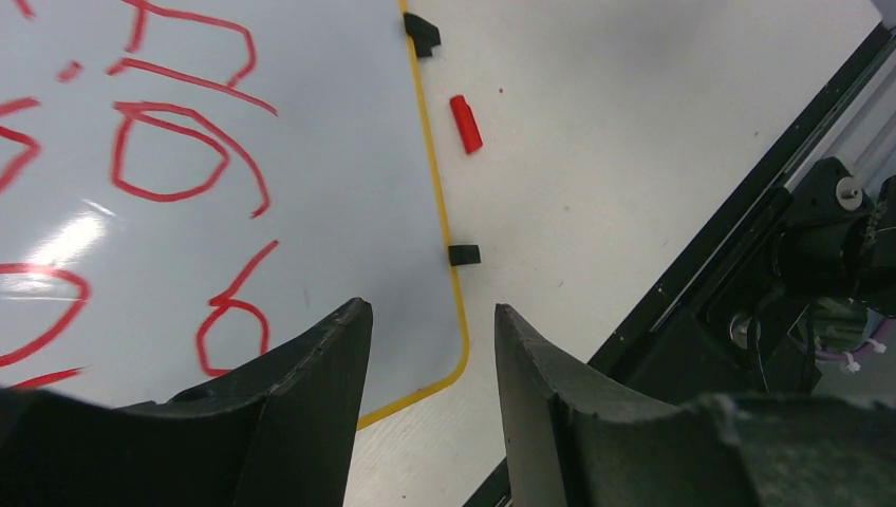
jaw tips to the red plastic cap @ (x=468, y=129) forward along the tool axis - 7.7 in.
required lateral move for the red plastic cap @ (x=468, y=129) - Right.
